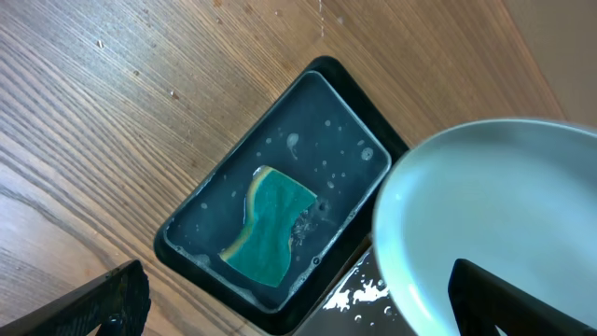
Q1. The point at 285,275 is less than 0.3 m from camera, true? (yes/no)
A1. No

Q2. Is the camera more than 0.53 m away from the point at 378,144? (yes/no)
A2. No

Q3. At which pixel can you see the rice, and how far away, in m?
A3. I don't see any rice in this image.

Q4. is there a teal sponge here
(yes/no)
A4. Yes

